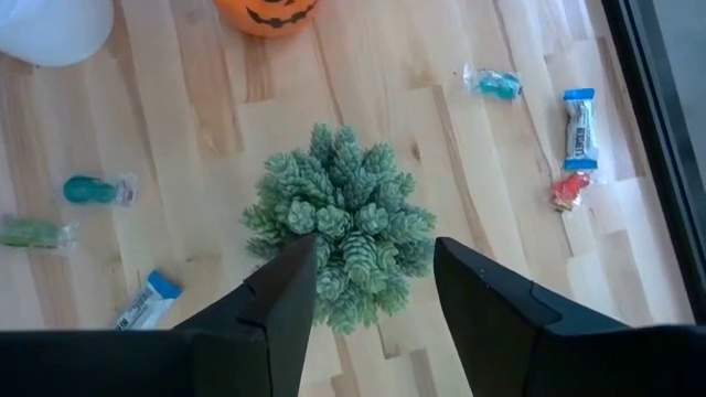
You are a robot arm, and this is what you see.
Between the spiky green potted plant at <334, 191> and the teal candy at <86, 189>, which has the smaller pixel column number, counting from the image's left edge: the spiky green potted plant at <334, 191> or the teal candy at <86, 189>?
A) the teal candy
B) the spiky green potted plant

A

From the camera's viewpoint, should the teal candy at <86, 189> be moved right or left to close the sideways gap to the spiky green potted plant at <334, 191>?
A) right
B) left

A

